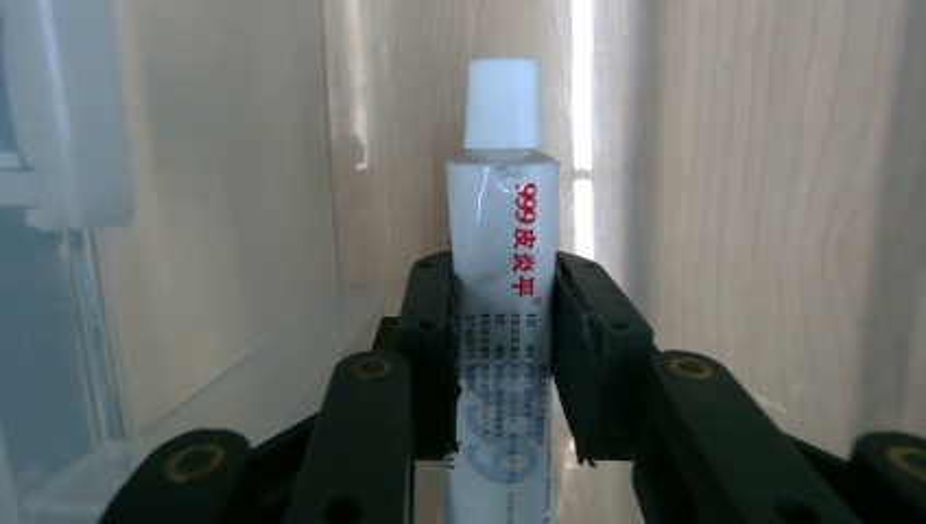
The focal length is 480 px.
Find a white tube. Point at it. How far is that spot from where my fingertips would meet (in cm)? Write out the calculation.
Where the fingertips would meet: pixel (499, 289), depth ≈ 11.2 cm
White tube: pixel (503, 182), depth ≈ 8.7 cm
Forward = object depth − fingertip depth = 8.7 − 11.2 = -2.5 cm
Right of the fingertips ≈ -0.1 cm
Down from the fingertips ≈ -2.1 cm
Straight-line distance = √(forward² + right² + down²) = √((-2.5)² + (-0.1)² + (-2.1)²) = 3.3 cm
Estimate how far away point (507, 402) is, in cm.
9.4
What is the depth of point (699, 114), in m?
0.136
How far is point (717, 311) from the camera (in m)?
0.145
